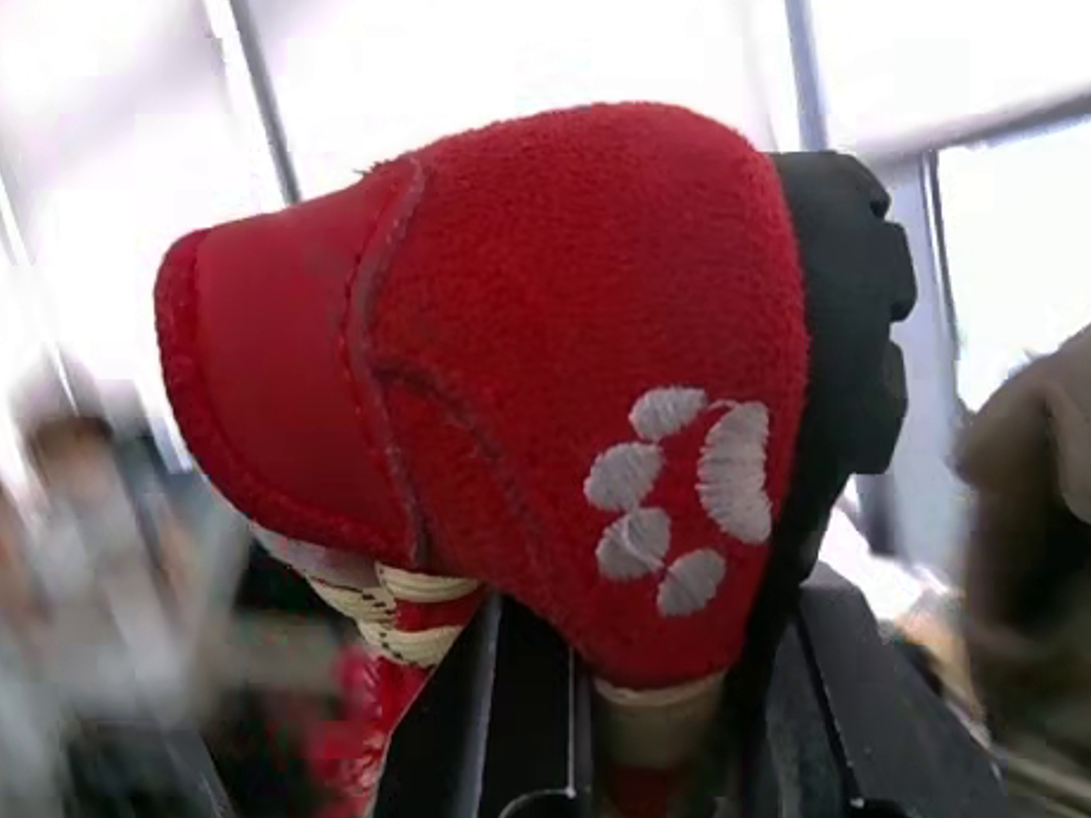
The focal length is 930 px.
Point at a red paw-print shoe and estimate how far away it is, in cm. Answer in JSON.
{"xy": [572, 363], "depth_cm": 6.4}
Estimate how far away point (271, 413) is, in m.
0.07
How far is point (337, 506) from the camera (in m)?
0.07
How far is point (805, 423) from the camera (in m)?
0.07
